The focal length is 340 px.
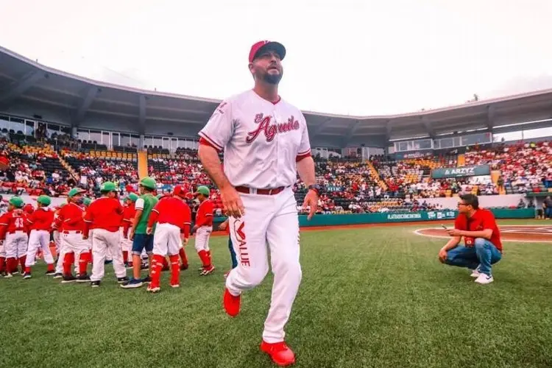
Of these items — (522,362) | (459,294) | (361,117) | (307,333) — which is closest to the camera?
(522,362)

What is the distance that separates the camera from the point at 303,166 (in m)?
3.36

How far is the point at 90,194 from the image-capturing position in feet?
73.9

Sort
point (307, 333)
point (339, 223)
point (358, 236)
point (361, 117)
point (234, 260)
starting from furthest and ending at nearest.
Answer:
point (361, 117) → point (339, 223) → point (358, 236) → point (234, 260) → point (307, 333)

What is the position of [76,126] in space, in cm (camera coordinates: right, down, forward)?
(-1877, -536, 3166)

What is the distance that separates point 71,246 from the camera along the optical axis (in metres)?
7.70

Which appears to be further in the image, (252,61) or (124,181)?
(124,181)

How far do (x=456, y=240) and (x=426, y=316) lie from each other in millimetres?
2524

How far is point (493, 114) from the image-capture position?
36.2m

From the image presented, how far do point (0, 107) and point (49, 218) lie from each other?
979 inches

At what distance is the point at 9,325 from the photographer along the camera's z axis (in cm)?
393

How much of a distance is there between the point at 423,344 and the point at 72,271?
28.8ft

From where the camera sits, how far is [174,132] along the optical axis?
36.3 m

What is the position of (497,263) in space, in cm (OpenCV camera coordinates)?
(453, 162, 688)

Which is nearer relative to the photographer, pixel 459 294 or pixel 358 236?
pixel 459 294

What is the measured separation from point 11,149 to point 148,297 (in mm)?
24686

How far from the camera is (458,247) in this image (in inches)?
227

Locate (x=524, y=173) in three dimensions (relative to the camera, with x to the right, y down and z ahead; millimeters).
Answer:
(23339, -1003, 31656)

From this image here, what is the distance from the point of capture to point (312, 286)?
208 inches

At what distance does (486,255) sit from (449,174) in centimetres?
3373

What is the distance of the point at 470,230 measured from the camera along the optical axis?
547cm

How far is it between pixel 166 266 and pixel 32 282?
9.25ft
